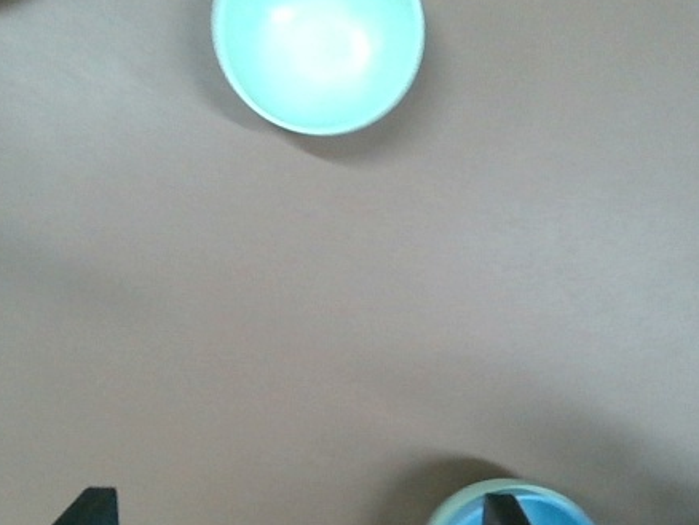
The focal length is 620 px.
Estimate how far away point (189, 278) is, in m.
0.471
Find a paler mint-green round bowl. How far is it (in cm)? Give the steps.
Pixel: (319, 13)
Endpoints: (213, 27), (423, 27)
Span in pixels = 423 - 213 = 210 px
Physical span ~ 13.7 cm
Distance from the camera = focal length * physical span / span in pixels = 620 * 13.7 / 210 = 40.4 cm
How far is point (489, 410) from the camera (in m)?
0.495
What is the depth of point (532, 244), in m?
0.480
